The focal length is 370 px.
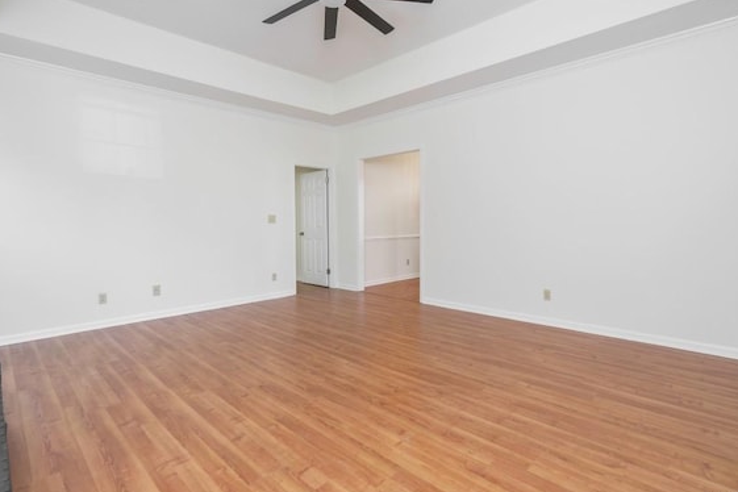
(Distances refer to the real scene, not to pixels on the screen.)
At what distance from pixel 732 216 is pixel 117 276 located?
6.29 meters

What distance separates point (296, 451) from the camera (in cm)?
195

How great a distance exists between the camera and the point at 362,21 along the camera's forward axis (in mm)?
3838

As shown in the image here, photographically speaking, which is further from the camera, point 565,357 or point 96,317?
point 96,317

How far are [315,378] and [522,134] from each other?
11.7 ft

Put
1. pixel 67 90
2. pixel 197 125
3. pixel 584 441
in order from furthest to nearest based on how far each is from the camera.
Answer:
1. pixel 197 125
2. pixel 67 90
3. pixel 584 441

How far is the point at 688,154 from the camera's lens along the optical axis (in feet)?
10.9

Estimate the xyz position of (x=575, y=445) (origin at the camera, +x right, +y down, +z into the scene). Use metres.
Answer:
(1.10, 1.06, 1.98)

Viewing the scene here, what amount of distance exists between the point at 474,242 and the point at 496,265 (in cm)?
41

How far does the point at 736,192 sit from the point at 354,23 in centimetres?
391

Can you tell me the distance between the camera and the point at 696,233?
332 cm

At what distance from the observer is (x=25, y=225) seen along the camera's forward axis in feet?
12.3

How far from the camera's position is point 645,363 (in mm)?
3084

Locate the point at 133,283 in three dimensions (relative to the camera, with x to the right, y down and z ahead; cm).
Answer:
(-289, 45, 448)

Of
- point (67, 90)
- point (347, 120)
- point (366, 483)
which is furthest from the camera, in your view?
point (347, 120)

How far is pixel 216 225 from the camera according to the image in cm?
517

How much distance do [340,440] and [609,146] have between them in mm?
3766

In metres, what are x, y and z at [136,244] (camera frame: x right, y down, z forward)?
(-2.88, -0.03, 4.49)

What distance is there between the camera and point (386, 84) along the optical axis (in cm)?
491

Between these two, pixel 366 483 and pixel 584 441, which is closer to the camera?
pixel 366 483

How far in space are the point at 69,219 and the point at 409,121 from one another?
4479 millimetres

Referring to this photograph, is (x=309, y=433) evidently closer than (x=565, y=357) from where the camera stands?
Yes

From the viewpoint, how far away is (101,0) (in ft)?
11.3
